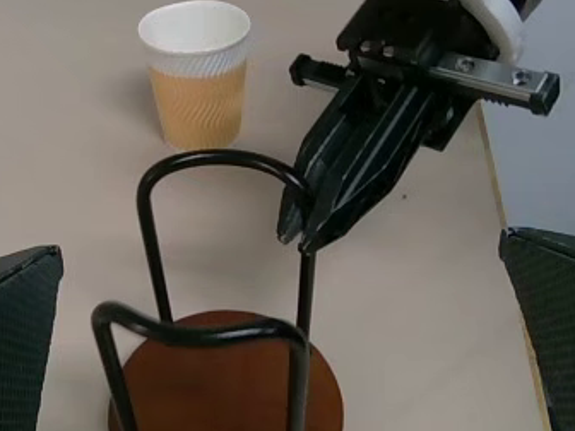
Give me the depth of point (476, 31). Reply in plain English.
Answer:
The distance between the lens and point (476, 31) is 26.5cm.
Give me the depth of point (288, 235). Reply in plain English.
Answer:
The distance between the lens and point (288, 235) is 26.0cm.
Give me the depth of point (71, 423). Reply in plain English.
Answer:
The distance between the lens and point (71, 423) is 29.3cm.
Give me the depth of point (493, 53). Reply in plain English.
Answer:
The distance between the lens and point (493, 53) is 27.4cm.
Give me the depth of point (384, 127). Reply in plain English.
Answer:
The distance between the lens and point (384, 127) is 26.1cm.
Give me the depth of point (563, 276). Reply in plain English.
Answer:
The distance between the lens and point (563, 276) is 9.2cm.
